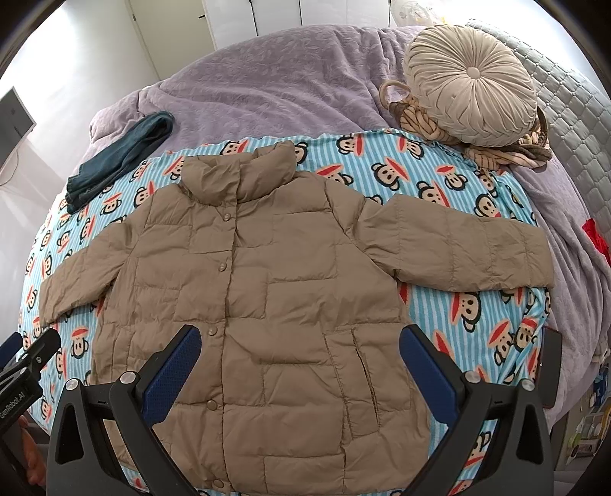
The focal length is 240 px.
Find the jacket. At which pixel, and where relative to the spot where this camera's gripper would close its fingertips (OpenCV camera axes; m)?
(290, 290), offset (-0.012, 0.007, 0.192)

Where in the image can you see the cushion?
(474, 84)

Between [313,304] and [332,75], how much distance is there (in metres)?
0.691

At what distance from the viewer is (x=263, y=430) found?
0.745ft

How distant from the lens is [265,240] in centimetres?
37.2

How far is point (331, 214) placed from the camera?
0.381m

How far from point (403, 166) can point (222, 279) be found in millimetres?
419

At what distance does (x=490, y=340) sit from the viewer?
0.915 feet

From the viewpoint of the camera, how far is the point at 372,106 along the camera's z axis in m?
0.526

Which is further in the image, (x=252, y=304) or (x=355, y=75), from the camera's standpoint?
(x=355, y=75)

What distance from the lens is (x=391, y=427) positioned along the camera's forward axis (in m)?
0.224

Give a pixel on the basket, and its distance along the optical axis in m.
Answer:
(405, 111), 0.450 m

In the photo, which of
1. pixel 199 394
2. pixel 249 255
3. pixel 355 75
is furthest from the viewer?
pixel 355 75

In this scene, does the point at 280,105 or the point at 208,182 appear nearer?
the point at 208,182

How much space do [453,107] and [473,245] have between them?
32.3 cm

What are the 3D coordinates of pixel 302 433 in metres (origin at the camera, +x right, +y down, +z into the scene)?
(0.004, 0.211, 0.225)

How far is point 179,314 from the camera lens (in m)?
0.309

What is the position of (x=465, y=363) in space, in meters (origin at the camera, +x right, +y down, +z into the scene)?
(0.266, 0.167, 0.275)

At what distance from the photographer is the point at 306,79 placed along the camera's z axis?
58.7 cm

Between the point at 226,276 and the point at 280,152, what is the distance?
0.795 ft
